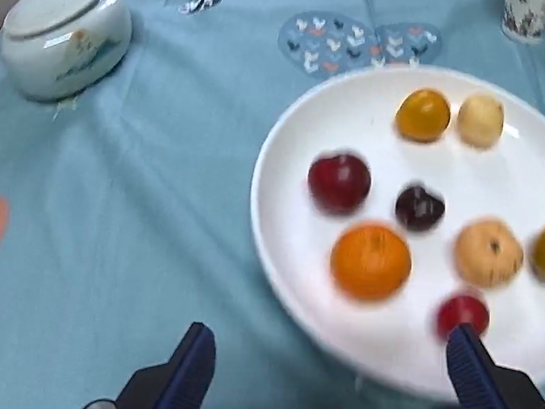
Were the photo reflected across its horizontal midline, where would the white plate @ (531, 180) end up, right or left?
right
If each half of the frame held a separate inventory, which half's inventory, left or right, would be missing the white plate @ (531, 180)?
left
